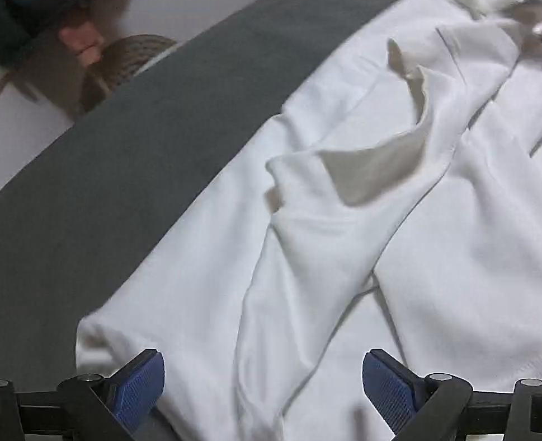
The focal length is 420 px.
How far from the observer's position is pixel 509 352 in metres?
0.147

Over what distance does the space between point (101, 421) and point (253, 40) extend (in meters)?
0.510

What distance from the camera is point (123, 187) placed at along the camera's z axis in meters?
0.386

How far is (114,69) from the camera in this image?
1.501 meters

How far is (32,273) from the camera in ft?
1.200

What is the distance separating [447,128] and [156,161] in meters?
0.265

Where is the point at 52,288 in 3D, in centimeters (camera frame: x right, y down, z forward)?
(-19.4, 5.7, 33.2)

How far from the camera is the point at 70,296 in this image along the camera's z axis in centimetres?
31.0

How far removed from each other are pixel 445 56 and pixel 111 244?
0.988 feet

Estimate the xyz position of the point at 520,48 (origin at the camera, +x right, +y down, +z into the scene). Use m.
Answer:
(0.194, -0.138, 0.264)

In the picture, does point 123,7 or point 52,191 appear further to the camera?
point 123,7

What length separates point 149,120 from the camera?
46.8 cm

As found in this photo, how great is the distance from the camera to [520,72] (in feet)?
0.854

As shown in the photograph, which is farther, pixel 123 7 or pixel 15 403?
pixel 123 7

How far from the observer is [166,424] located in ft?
0.707

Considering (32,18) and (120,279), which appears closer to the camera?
(120,279)

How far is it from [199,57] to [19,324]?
41.2cm

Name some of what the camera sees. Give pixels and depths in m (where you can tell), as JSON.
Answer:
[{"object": "woven basket", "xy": [130, 57], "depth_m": 1.528}, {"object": "white garment", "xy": [376, 180]}, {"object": "grey bedcover", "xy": [85, 180], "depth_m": 0.442}]
